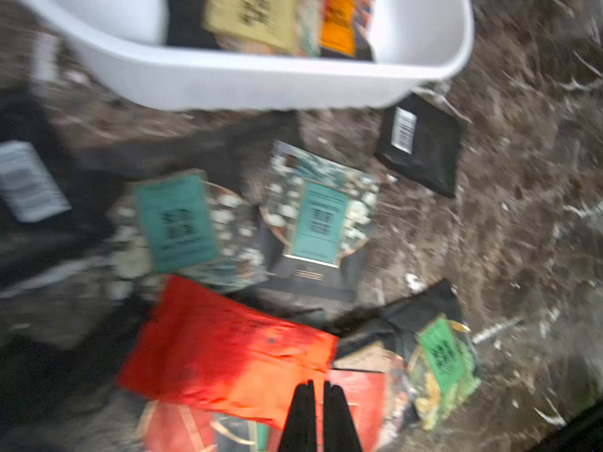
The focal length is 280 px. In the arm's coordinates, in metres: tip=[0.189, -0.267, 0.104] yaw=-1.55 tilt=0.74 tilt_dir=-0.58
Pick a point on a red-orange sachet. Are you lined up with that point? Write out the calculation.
Red-orange sachet: pixel (230, 346)
Going straight down, the gripper lands at: (272, 351)
Error right in the image ~ -0.023 m
Error up in the image ~ 0.005 m
Image right, in the arm's axes = (cos(yaw), sin(yaw)) = (cos(-1.55), sin(-1.55)) = (0.021, -1.000)
Image up, in the arm's axes = (-sin(yaw), cos(yaw)) = (1.000, 0.021)
Move = error right * image right + error up * image up = -0.023 * (0.021, -1.000) + 0.005 * (1.000, 0.021) = (0.005, 0.023) m
New position = tip + move = (0.189, -0.267) + (0.005, 0.023) = (0.194, -0.244) m
Distance to move = sqrt(0.005**2 + 0.023**2) = 0.024 m
Lined up (within 0.02 m)? 0.024 >= 0.02, so no
